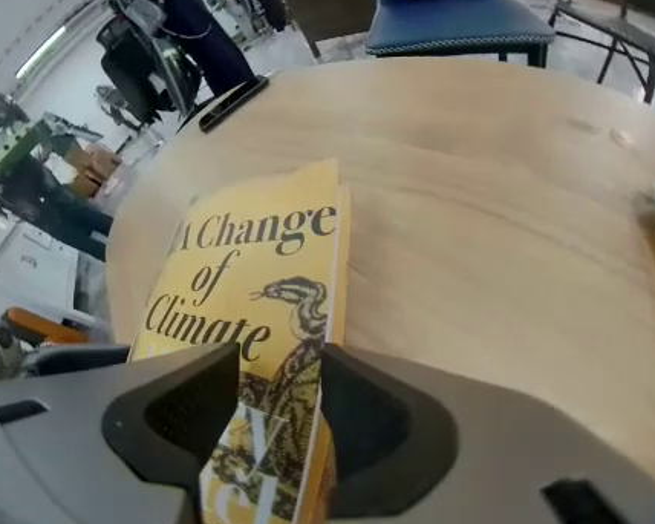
Relative to pixel 274,429, how far back does pixel 417,319 sit, in centimeters?
2.3
Depth to pixel 427,287, please. (in centimeters)
12.7
What depth would a depth sensor at the camera report for pixel 374,305, in centimeters?
13.3
At what distance from the camera does pixel 98,166 appear, in centimeters?
245.6
How much distance separates the camera from pixel 268,271, in centimeters?
12.3
